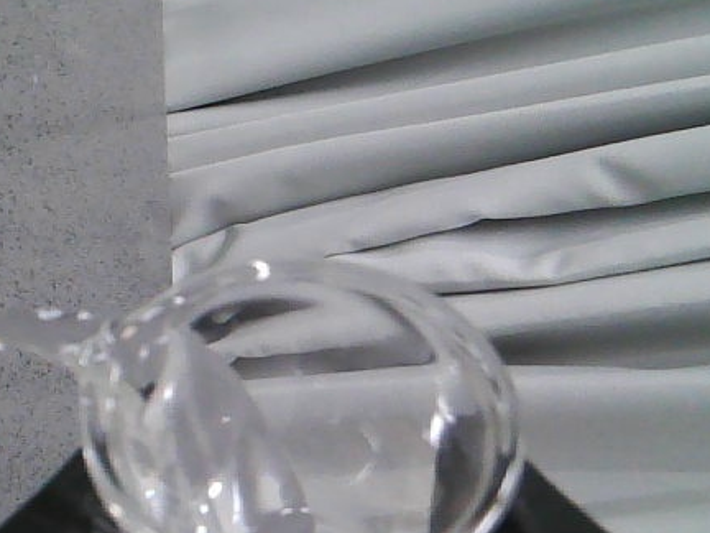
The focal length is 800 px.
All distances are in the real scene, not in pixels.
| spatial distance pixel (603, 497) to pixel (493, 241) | 8.1 inches |
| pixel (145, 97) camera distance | 25.4 inches |
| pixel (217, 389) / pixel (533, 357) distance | 20.6 inches |
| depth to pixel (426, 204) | 23.9 inches |
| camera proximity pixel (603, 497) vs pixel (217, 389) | pixel (217, 389) |
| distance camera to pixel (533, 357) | 24.1 inches |
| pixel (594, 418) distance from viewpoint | 23.1 inches |
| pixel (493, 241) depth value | 23.8 inches |
